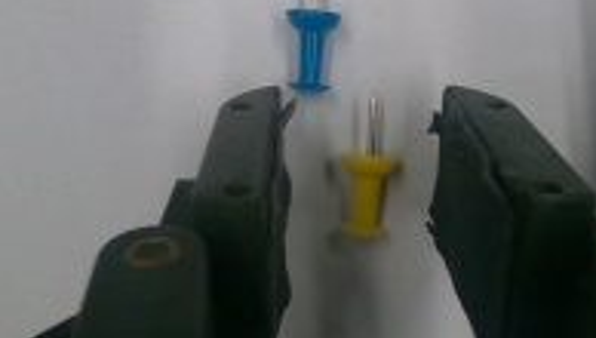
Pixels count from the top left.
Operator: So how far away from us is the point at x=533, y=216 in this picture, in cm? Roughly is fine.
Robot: 7 cm.
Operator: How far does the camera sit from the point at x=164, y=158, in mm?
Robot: 114 mm.
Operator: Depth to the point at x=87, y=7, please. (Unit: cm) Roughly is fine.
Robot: 11 cm.
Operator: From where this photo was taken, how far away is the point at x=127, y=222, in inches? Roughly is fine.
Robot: 5 in.
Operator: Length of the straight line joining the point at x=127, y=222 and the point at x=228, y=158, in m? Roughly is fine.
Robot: 0.05 m.
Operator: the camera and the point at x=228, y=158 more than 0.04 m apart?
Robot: Yes.
